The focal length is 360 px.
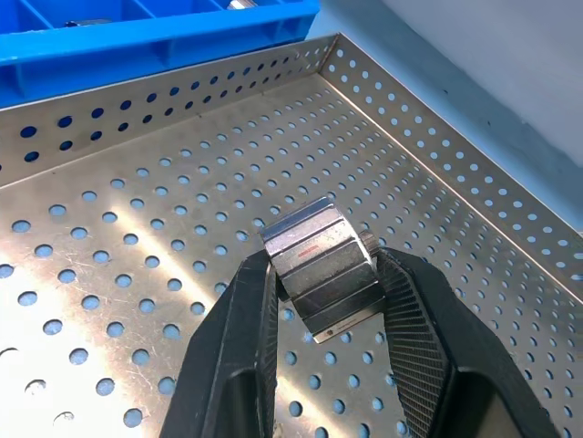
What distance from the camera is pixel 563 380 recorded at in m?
0.247

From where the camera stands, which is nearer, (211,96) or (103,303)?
(103,303)

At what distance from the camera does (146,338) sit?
0.496 feet

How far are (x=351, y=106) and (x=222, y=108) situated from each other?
5.62 inches

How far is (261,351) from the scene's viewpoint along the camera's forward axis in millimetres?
62

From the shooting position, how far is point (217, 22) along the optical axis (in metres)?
0.206

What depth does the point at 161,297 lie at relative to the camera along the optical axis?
0.539 ft

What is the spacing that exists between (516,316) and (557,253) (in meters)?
0.089

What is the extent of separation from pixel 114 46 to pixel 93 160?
6.2 centimetres

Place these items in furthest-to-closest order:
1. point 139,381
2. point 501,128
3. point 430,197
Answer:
point 501,128 → point 430,197 → point 139,381

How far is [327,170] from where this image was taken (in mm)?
276

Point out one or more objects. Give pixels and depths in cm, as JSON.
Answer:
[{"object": "square perforated steel tray", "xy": [438, 156], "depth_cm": 33.2}]

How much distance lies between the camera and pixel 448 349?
0.060 metres

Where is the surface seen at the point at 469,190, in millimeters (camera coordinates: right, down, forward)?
(167, -24, 329)

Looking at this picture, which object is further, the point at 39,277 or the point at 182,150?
the point at 182,150

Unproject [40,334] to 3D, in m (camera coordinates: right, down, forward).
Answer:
(-0.095, 0.046, 0.137)

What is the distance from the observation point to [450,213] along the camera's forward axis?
0.313 m

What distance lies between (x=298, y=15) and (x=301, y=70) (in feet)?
0.205
